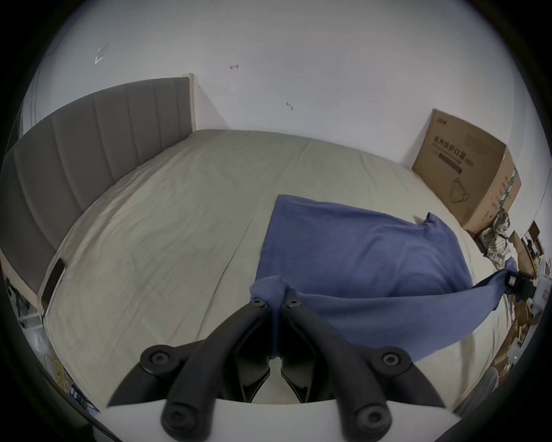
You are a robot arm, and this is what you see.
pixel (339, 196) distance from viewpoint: 0.418 meters.
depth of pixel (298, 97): 0.722 meters.
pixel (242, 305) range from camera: 0.200 meters.
